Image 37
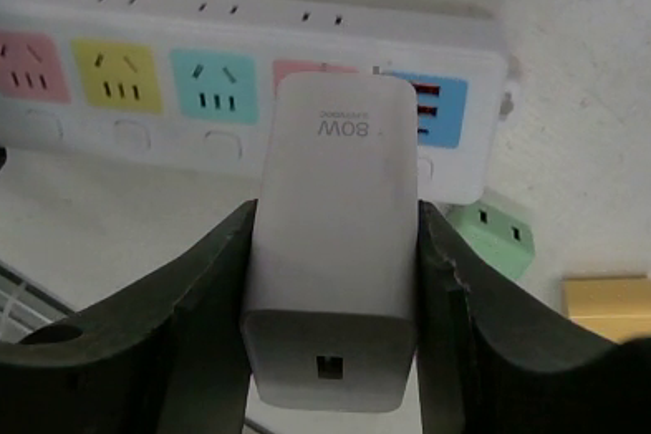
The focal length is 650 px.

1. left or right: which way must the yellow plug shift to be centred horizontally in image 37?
left
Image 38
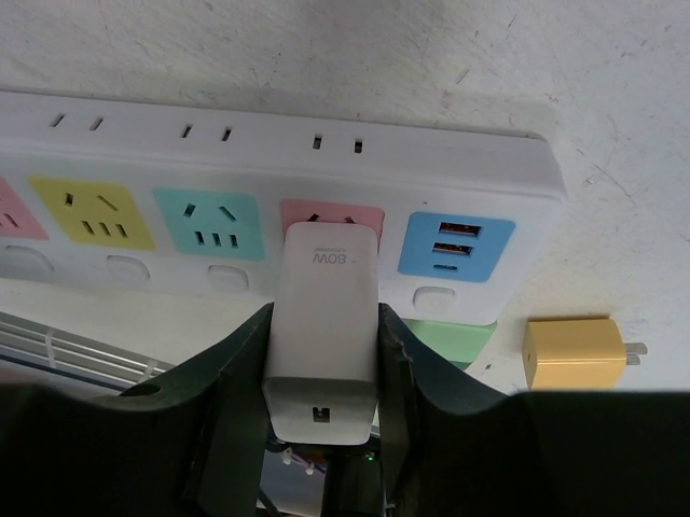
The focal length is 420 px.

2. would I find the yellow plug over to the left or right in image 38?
right
